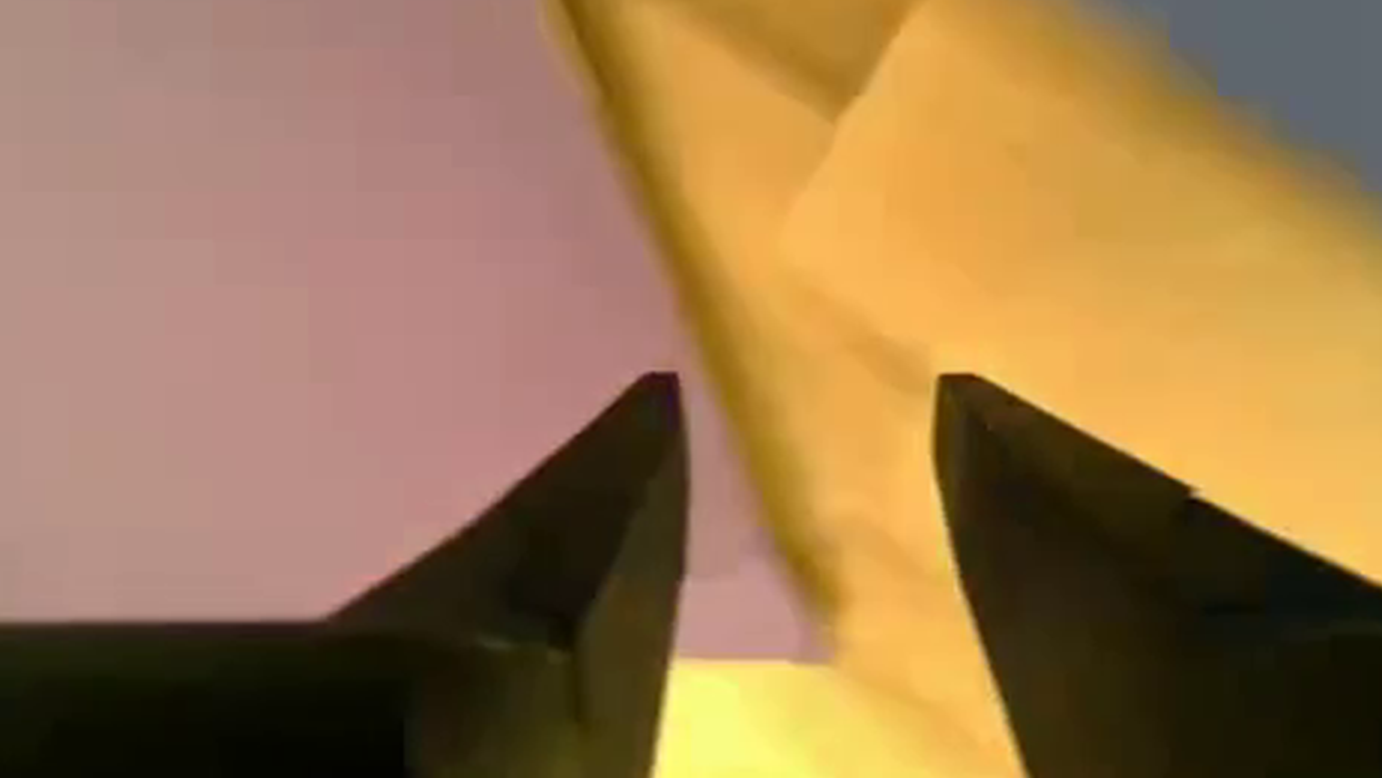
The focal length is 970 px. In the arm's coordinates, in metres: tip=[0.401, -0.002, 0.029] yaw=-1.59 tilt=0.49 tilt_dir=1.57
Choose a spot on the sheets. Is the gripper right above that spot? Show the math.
Sheets: pixel (809, 417)
Where the gripper would land: (920, 317)
Error right in the image ≈ -0.016 m
Error up in the image ≈ -0.020 m
Image right, in the arm's axes = (cos(yaw), sin(yaw)) = (cos(-1.59), sin(-1.59)) = (-0.019, -1.000)
Image up, in the arm's axes = (-sin(yaw), cos(yaw)) = (1.000, -0.019)
Move = error right × image right + error up × image up = -0.016 × (-0.019, -1.000) + (-0.020) × (1.000, -0.019) = (-0.020, 0.016) m
Goal = tip + move = (0.401, -0.002) + (-0.020, 0.016) = (0.381, 0.014) m
Distance to move = √((-0.020)² + 0.016²) = 0.026 m
Lined up (within 0.02 m)? 0.026 ≥ 0.02, so no
